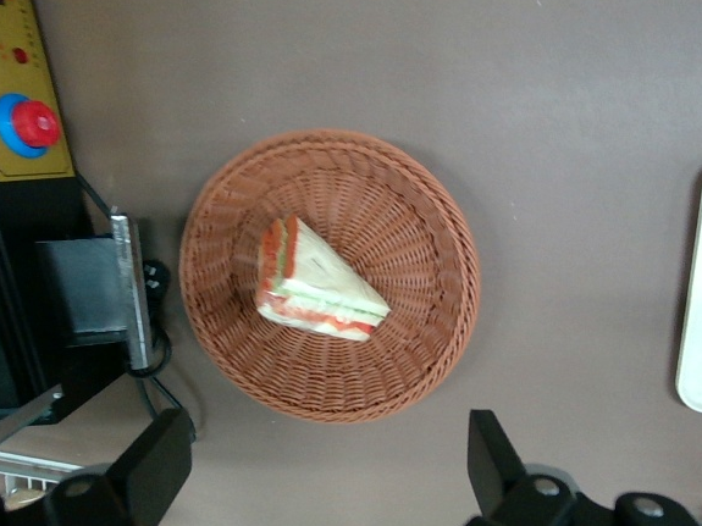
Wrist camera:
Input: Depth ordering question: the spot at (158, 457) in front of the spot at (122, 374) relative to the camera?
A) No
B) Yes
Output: B
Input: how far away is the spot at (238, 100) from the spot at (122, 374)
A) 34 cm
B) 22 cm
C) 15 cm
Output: A
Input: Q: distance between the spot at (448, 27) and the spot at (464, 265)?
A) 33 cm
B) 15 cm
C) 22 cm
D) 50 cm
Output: C
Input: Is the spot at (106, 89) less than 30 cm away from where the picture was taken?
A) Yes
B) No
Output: B
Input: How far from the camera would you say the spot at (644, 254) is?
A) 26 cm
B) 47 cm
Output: B
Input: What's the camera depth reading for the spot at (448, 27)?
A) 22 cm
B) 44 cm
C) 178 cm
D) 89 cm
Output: B
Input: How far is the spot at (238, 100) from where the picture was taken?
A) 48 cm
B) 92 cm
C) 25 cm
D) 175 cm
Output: A
